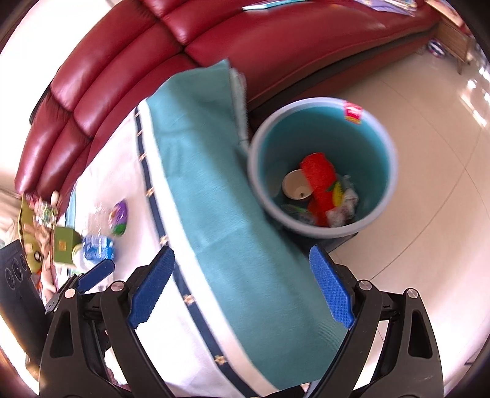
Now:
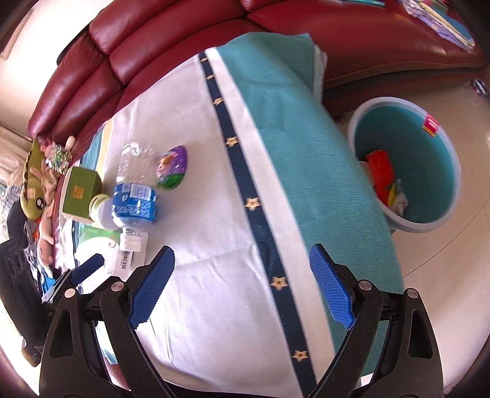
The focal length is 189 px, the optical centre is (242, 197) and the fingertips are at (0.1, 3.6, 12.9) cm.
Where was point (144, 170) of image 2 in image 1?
[100, 223]
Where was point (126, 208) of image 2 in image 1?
[90, 254]
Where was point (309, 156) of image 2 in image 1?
[198, 193]
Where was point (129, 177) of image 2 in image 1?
[90, 232]
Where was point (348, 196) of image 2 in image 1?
[228, 222]
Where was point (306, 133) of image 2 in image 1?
[196, 174]
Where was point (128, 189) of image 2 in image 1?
[89, 240]
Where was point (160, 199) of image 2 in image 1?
[115, 243]
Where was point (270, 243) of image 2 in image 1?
[176, 269]
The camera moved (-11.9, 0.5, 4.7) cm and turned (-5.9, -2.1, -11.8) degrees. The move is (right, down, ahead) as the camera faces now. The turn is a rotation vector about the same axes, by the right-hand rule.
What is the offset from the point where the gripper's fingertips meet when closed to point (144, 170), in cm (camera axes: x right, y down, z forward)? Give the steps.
Same point in image 1: (100, 223)
Lens distortion: too large to triangulate
Estimated depth ≈ 23.6 cm
Right of the camera ≈ -13.7 cm
Down from the camera ≈ -3.8 cm
From the fingertips = (right, down, depth) - fingertips = (-13.7, -3.8, 23.6) - (0.1, 3.6, 12.9) = (-13.8, -7.4, 10.7) cm
Between the fingers? no
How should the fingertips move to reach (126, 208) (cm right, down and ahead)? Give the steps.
Same point in image 1: (90, 254)
Lens distortion: too large to triangulate
Estimated depth ≈ 20.5 cm
Right of the camera ≈ -14.6 cm
Down from the camera ≈ 1.4 cm
From the fingertips = (right, down, depth) - fingertips = (-14.6, 1.4, 20.5) - (0.1, 3.6, 12.9) = (-14.7, -2.2, 7.6) cm
Between the fingers? no
